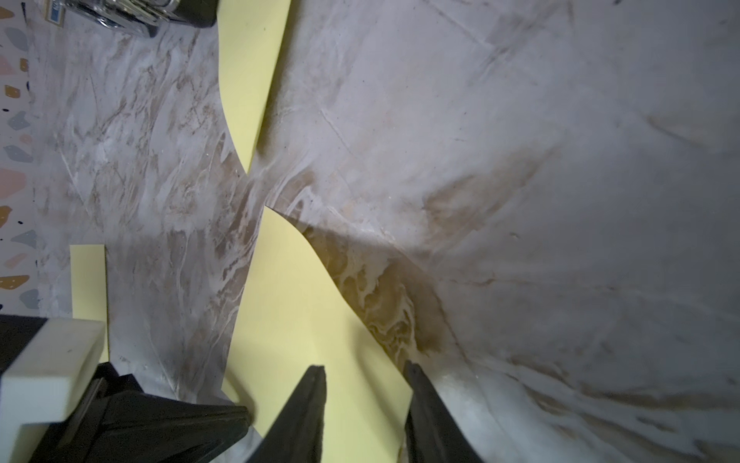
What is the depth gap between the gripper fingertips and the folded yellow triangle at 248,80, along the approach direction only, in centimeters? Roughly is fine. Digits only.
12
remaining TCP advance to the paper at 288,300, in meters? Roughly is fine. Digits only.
0.07
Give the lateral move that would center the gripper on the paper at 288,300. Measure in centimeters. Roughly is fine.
left: 5
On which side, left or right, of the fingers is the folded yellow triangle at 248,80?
left
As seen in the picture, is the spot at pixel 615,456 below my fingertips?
yes
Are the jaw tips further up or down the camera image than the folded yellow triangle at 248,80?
down
